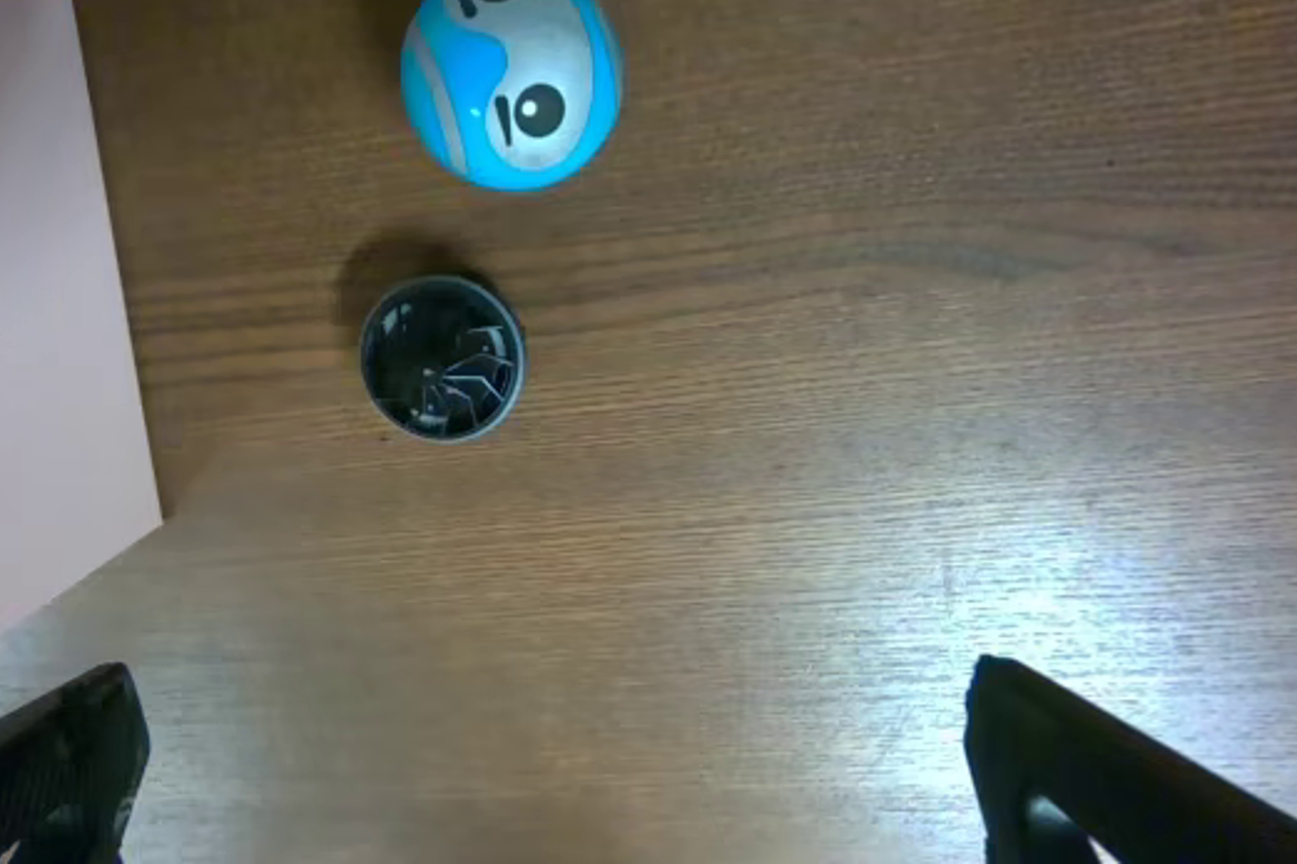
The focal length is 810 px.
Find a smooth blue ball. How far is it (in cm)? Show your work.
Location: (509, 51)
Edges: (402, 79), (621, 79)
Size in pixels = 621 − 402 = 219 px
True size ≈ 5.7 cm
Distance from the camera = focal length × true size ÷ size in pixels = 810 × 5.7 ÷ 219 = 21.1 cm
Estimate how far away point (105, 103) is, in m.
0.27
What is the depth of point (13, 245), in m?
0.23
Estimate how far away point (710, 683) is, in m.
0.30
